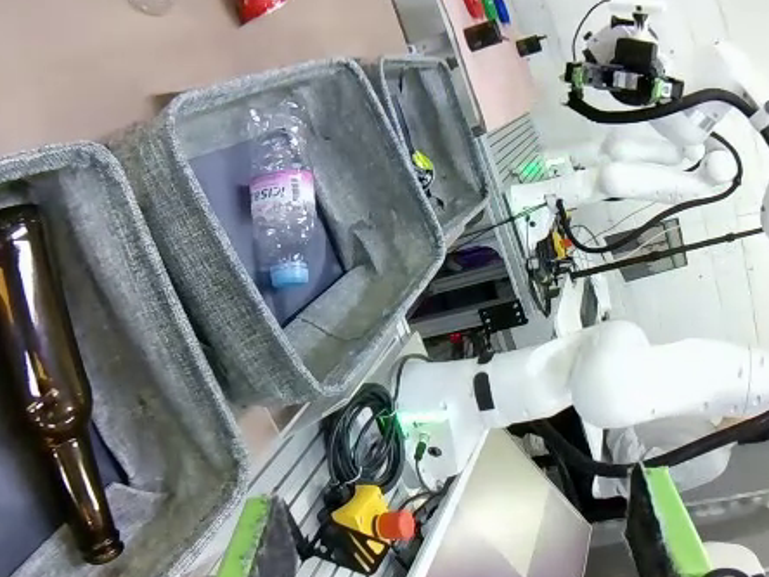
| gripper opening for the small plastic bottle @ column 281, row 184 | 53 millimetres |
